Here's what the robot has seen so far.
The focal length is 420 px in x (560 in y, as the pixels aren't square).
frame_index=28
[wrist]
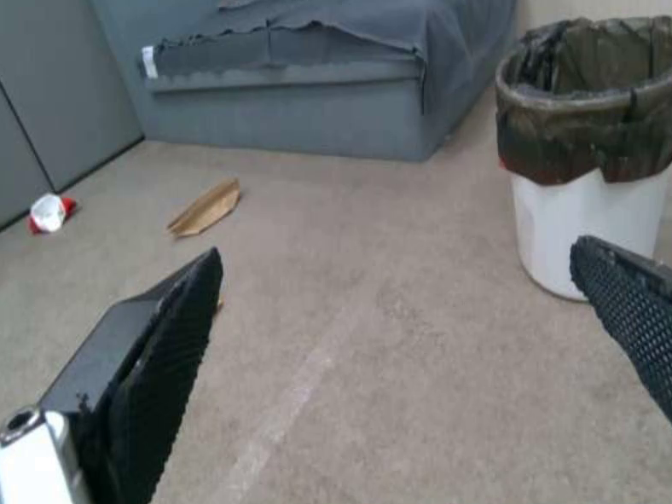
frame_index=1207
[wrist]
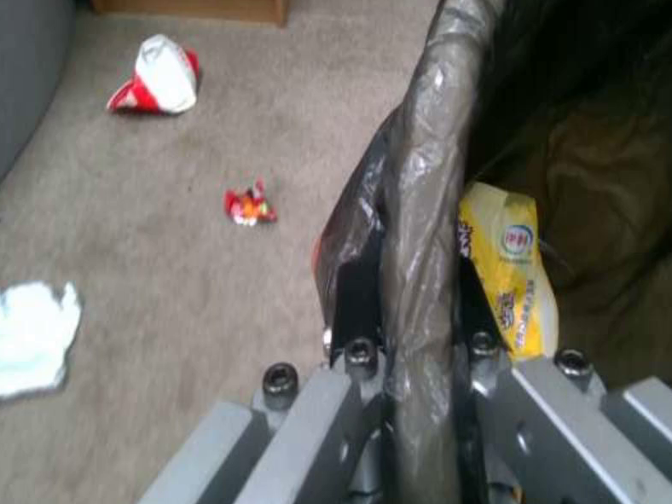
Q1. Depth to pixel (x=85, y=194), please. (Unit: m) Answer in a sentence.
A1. The picture puts pixel (x=85, y=194) at a depth of 0.60 meters.

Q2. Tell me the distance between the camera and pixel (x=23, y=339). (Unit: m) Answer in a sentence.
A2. From the viewpoint of this photo, pixel (x=23, y=339) is 0.47 meters away.

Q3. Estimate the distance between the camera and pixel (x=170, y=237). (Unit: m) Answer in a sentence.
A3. The picture puts pixel (x=170, y=237) at a depth of 0.57 meters.

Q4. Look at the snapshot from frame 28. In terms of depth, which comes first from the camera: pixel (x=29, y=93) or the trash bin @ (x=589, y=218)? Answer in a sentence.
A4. Weighing pixel (x=29, y=93) against the trash bin @ (x=589, y=218) for camera distance, the nearer is the trash bin @ (x=589, y=218).

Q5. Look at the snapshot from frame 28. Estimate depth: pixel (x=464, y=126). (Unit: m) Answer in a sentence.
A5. Looking through the camera, pixel (x=464, y=126) is about 1.13 meters away.

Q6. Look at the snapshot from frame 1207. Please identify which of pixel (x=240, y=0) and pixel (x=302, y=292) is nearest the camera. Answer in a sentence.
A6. Out of pixel (x=240, y=0) and pixel (x=302, y=292), closest to the camera is pixel (x=302, y=292).

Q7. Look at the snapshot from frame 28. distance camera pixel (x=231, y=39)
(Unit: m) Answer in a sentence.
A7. The scene depth at pixel (x=231, y=39) is 1.23 meters.

